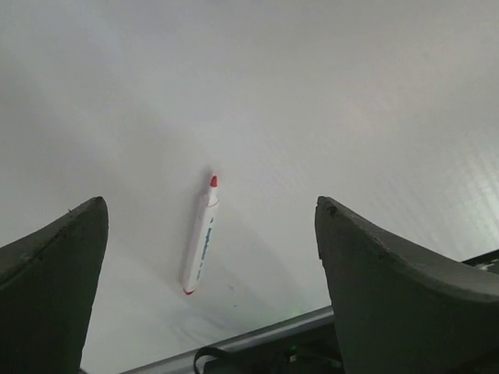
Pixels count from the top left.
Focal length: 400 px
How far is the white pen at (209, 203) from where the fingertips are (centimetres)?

11.4 centimetres

